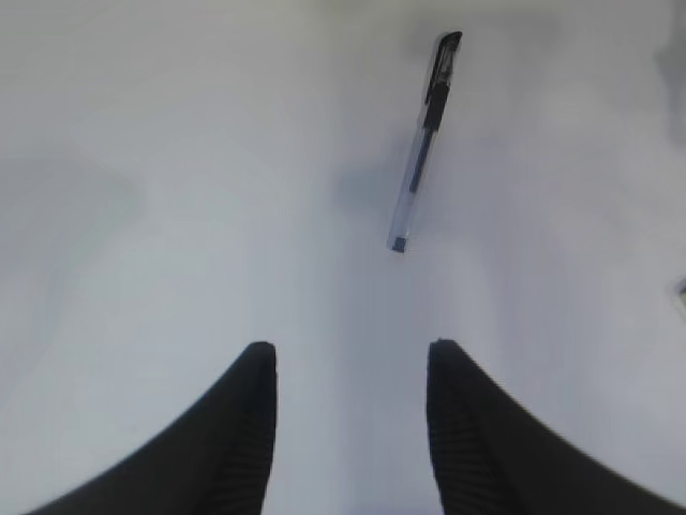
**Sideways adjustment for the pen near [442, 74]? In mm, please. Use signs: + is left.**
-60

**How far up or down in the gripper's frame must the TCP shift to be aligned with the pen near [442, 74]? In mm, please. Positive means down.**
-50

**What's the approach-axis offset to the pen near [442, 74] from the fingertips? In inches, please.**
10

